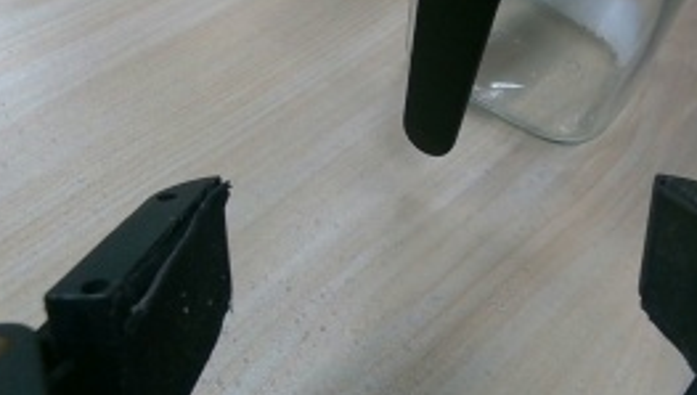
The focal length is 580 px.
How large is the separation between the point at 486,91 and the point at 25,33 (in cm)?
16.3

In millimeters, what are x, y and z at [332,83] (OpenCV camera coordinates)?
(-5, -39, 194)

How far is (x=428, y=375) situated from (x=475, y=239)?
0.04 meters

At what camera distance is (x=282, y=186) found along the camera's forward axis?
6.72 inches

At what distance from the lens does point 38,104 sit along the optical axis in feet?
0.62

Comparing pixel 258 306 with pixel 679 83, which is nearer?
pixel 258 306

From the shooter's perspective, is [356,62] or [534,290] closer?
[534,290]

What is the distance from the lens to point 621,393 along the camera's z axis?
5.33 inches

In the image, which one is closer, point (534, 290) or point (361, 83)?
point (534, 290)

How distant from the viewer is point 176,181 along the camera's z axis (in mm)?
173

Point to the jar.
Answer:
[573,49]

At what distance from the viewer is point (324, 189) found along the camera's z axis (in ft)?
0.56

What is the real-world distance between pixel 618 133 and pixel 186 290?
0.15 m

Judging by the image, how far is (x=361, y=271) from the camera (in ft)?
0.51

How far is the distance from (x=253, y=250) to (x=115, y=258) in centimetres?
8.5

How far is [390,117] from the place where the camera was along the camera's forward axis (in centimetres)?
18.5

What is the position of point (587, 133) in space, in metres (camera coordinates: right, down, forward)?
(0.075, -0.020, 0.174)

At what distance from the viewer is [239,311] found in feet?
0.49
